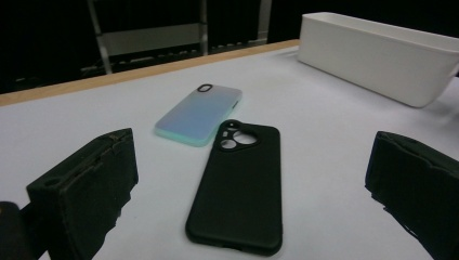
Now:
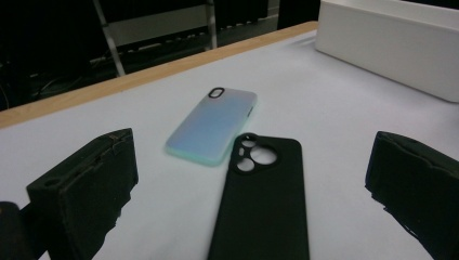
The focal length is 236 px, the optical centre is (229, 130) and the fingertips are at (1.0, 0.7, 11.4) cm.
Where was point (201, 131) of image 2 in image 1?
[189, 117]
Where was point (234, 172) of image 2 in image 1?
[217, 149]
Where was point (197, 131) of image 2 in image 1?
[185, 117]
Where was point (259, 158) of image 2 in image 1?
[241, 141]
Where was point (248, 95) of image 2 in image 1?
[234, 91]
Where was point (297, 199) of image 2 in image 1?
[273, 173]
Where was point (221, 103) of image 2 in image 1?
[209, 96]
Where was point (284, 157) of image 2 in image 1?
[263, 139]
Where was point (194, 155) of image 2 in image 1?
[181, 135]
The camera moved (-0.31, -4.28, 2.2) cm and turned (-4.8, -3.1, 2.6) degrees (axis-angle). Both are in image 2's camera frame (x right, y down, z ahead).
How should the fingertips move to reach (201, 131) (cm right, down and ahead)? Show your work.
Same point in image 1: (189, 117)
Lens distortion: small
Corrected for the turn = (189, 117) rotated by (4.8, 3.1, -2.6) degrees = (201, 99)
Parallax in y = 99 - 131 = -32 px
Pixels from centre = 99 - 130 = -31 px
Depth = (focal length × move down - pixels from centre × move ahead) / parallax = (236 × (-4.28) - (-31) × 2.2) / (-32) = (-1010.08 - (-68.2)) / (-32) = -941.88 / (-32) = 29.4 cm
Right of the camera = (x - centre x) × depth / focal length = (201 - 229) × 29.4 / 236 = -3.5 cm
Down from the camera = (y - centre y) × depth / focal length = (131 - 130) × 29.4 / 236 = 0.1 cm
Offset = (right, down, depth) - fingertips = (-3.5, 0.1, 29.4) - (1.0, 0.7, 11.4) = (-4.5, -0.6, 18.0) cm
Between the fingers? no
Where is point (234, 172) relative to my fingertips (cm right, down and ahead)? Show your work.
Same point in image 1: (217, 149)
Lens distortion: small
Corrected for the turn = (217, 149) rotated by (4.8, 3.1, -2.6) degrees = (230, 129)
Parallax in y = 129 - 172 = -43 px
Pixels from centre = 129 - 130 = -1 px
Depth = (focal length × move down - pixels from centre × move ahead) / parallax = (236 × (-4.28) - (-1) × 2.2) / (-43) = (-1010.08 - (-2.2)) / (-43) = -1007.88 / (-43) = 23.4 cm
Right of the camera = (x - centre x) × depth / focal length = (234 - 229) × 23.4 / 236 = 0.5 cm
Down from the camera = (y - centre y) × depth / focal length = (172 - 130) × 23.4 / 236 = 4.2 cm
Offset = (right, down, depth) - fingertips = (0.5, 4.2, 23.4) - (1.0, 0.7, 11.4) = (-0.5, 3.5, 12.0) cm
Between the fingers? no
